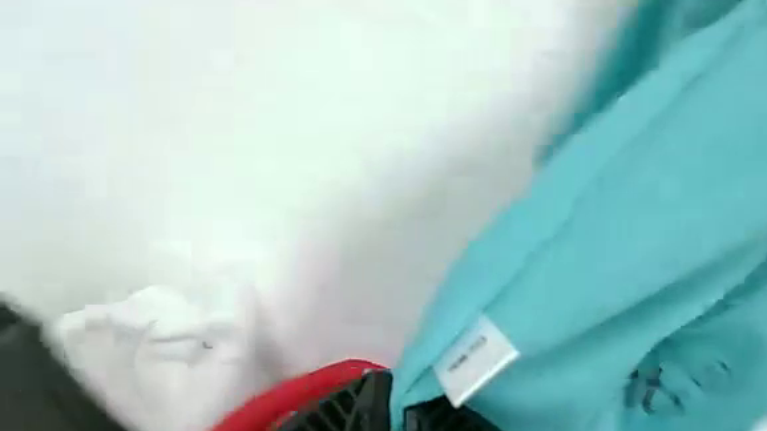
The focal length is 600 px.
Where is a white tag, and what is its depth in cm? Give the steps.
Location: (483, 351)
Edges: (443, 385), (502, 334)
Span in pixels = √((502 − 443)² + (385 − 334)²) = 78 px
True span ≈ 1.5 cm
Depth = focal length × true span / span in pixels = 600 × 1.5 / 78 = 11.5 cm
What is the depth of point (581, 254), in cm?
11.8
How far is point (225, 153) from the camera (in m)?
0.23
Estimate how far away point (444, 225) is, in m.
0.22
